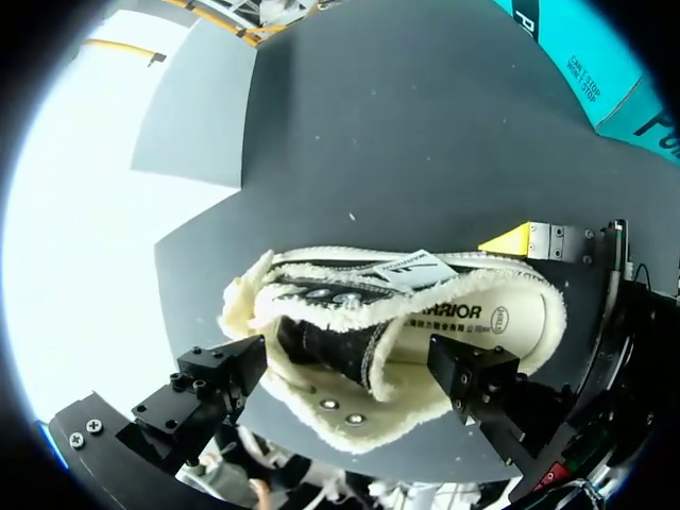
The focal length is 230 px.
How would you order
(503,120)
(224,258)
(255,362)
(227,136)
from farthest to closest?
(224,258) → (227,136) → (503,120) → (255,362)

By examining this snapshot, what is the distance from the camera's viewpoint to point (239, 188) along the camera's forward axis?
234 millimetres

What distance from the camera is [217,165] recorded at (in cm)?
20.2

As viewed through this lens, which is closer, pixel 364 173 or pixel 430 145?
pixel 430 145

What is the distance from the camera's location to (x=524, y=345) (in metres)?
0.102

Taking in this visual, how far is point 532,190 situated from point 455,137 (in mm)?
73

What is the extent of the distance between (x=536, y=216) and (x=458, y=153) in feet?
0.248

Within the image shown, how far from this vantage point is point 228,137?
0.698ft

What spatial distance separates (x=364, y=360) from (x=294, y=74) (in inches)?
12.03

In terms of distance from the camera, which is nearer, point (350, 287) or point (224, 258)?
point (350, 287)

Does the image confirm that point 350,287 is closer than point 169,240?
Yes

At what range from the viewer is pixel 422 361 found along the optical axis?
0.442 ft

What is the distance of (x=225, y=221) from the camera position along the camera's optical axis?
0.251 m

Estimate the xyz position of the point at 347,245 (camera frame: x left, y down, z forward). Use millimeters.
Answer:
(-1, -13, 183)

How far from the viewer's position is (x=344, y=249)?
178 mm

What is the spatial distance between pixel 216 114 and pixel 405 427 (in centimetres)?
33.1

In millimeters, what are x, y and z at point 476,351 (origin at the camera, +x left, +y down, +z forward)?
(-52, 36, 74)

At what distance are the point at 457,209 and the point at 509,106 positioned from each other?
11.0 cm

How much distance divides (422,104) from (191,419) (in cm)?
23.4

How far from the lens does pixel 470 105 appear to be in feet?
0.426

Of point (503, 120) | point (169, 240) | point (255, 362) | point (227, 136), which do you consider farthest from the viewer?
point (169, 240)

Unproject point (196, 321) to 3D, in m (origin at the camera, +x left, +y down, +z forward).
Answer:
(0.254, 0.101, 0.309)

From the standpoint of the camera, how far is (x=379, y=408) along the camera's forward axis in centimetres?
9.7
